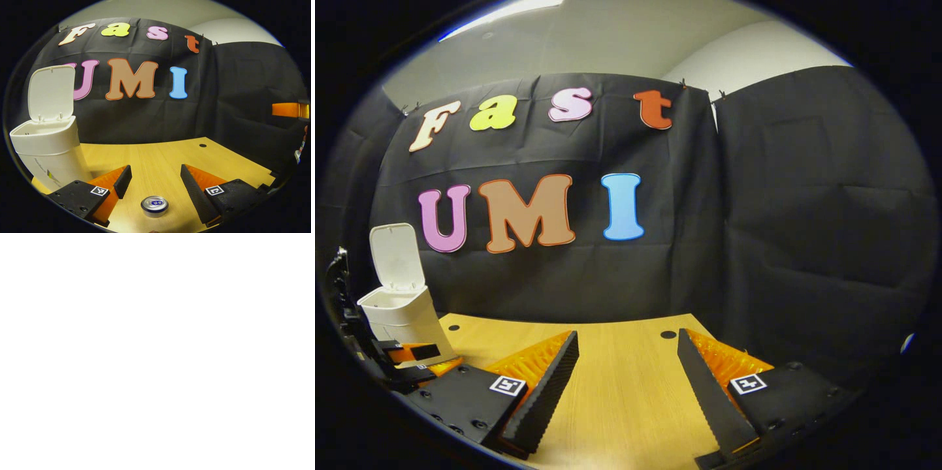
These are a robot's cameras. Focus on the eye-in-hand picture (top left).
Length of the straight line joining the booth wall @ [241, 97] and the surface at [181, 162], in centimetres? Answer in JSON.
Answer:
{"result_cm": 70.8}
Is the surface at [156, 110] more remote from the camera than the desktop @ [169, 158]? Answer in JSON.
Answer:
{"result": true}
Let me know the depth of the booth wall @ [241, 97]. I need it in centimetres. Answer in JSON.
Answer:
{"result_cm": 59.0}
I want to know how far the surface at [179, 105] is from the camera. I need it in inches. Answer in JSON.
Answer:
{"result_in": 30.4}
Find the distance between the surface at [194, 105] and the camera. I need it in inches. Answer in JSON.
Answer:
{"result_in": 31.3}
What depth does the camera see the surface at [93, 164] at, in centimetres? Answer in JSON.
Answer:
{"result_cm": 36.1}
